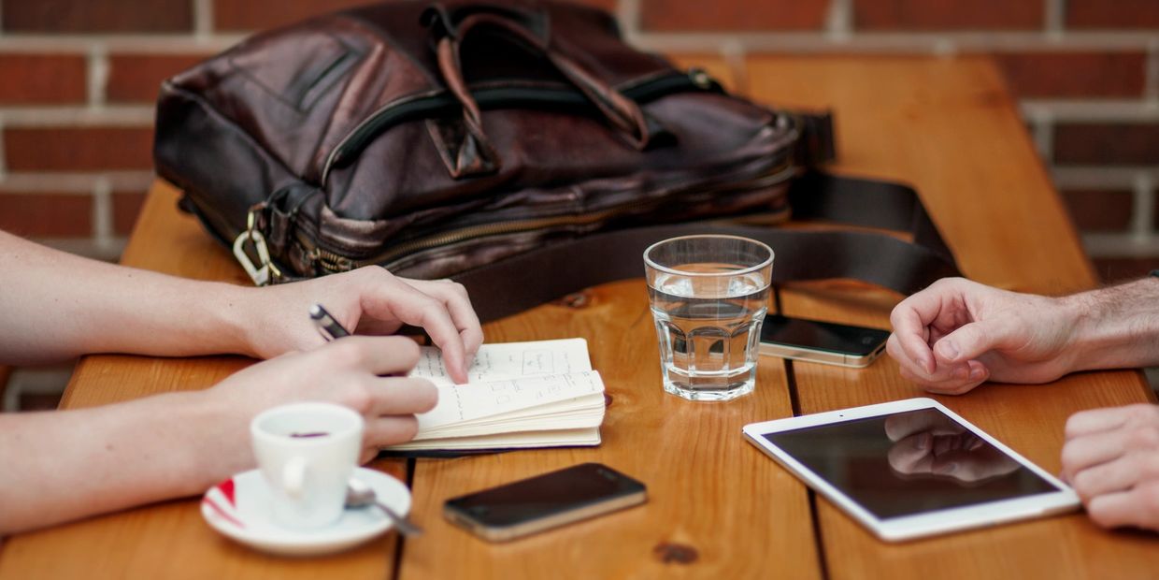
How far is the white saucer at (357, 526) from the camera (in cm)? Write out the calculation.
Edge pixels: (200, 512), (411, 507)
Real size across the line of sight ~ 14.3 cm
Size in pixels = sqrt((411 - 200)**2 + (512 - 507)**2) = 211 px
Focal length ~ 2580 px
Distance from the camera = focal length * real size / size in pixels = 2580 * 14.3 / 211 = 174.9 cm
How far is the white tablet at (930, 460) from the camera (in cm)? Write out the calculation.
Edge pixels: (742, 431), (1079, 506)
Real size across the line of sight ~ 24.6 cm
Size in pixels = sqrt((1079 - 742)**2 + (506 - 431)**2) = 345 px
Distance from the camera = focal length * real size / size in pixels = 2580 * 24.6 / 345 = 184.0 cm
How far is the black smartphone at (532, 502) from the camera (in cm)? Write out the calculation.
Edge pixels: (456, 526), (635, 478)
Real size across the line of sight ~ 12.8 cm
Size in pixels = sqrt((635 - 456)**2 + (526 - 478)**2) = 185 px
Distance from the camera = focal length * real size / size in pixels = 2580 * 12.8 / 185 = 178.5 cm
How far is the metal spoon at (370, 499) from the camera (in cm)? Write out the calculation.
Edge pixels: (347, 491), (420, 529)
Real size across the line of sight ~ 5.6 cm
Size in pixels = sqrt((420 - 347)**2 + (529 - 491)**2) = 82 px
Distance from the camera = focal length * real size / size in pixels = 2580 * 5.6 / 82 = 176.2 cm
